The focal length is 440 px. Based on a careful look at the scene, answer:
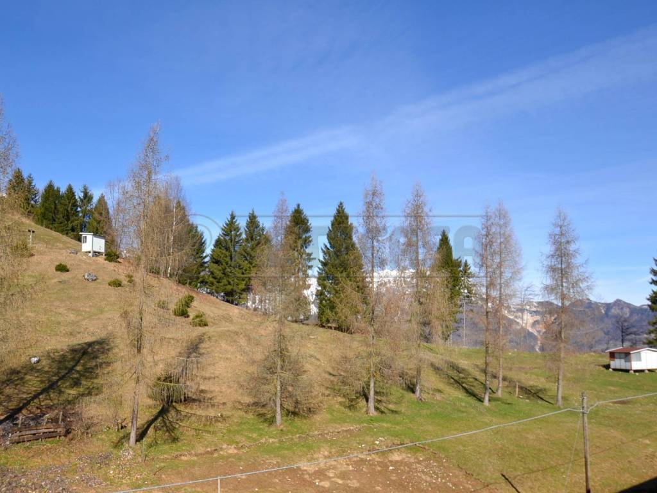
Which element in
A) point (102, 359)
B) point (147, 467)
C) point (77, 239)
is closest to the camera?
point (147, 467)

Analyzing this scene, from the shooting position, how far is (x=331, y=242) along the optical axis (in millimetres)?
51625

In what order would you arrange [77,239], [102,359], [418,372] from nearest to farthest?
[102,359], [418,372], [77,239]

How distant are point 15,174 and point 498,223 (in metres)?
29.6

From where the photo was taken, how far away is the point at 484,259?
32.6m

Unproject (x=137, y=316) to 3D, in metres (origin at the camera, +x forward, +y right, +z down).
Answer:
(18.08, -7.92, 2.89)

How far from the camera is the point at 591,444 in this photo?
24875mm

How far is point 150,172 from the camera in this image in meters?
18.2

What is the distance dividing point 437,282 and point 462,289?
104 ft

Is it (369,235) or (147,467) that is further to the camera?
(369,235)

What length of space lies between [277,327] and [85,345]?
1367cm

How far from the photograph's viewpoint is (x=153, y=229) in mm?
18031

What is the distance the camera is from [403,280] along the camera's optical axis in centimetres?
2867

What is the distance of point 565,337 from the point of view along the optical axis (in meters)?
33.7

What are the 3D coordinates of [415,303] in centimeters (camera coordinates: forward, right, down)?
(2931, 585, 386)

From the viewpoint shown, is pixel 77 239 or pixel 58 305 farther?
pixel 77 239

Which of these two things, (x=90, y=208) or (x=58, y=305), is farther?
(x=90, y=208)

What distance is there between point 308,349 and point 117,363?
15.9 meters

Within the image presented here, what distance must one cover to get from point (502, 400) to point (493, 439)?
10.2 m

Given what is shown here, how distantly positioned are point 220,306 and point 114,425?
28.9 m

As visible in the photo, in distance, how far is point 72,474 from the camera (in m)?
15.3

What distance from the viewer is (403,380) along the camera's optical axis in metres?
34.2

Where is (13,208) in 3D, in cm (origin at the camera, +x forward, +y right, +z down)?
(1530, -1107, -134)
